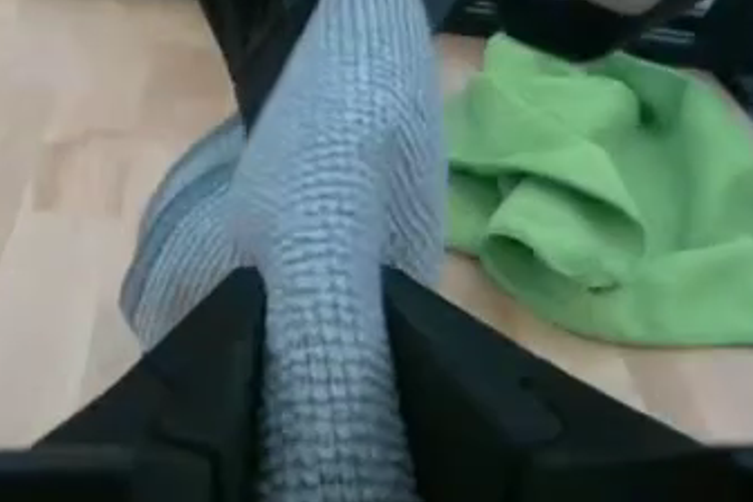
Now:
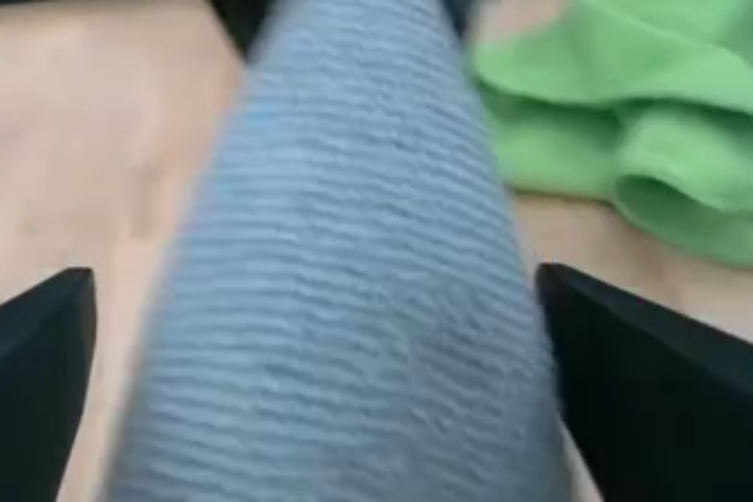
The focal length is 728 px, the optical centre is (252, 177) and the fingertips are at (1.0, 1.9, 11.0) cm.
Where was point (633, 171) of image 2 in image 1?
[502, 231]
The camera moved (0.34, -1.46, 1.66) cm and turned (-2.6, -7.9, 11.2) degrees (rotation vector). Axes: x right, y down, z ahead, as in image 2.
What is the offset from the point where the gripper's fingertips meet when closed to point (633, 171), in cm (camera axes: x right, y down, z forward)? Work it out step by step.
Same point in image 1: (502, 231)
Lens distortion: small
Without the rotation = (502, 231) rotated by (2.6, 7.9, -11.2) degrees = (623, 138)
Parallax in y = 138 - 171 = -33 px
Pixels from centre = 138 - 177 = -39 px
Depth = (focal length * move down - pixels from centre * move ahead) / parallax = (728 * (-1.46) - (-39) * 1.66) / (-33) = (-1062.88 - (-64.74)) / (-33) = -998.14 / (-33) = 30.2 cm
Right of the camera = (x - centre x) * depth / focal length = (633 - 252) * 30.2 / 728 = 15.8 cm
Down from the camera = (y - centre y) * depth / focal length = (171 - 177) * 30.2 / 728 = -0.2 cm
From the fingertips = (right, down, depth) - fingertips = (15.8, -0.2, 30.2) - (1.0, 1.9, 11.0) = (14.8, -2.1, 19.2) cm
Would closing now pinch that exact spot? no
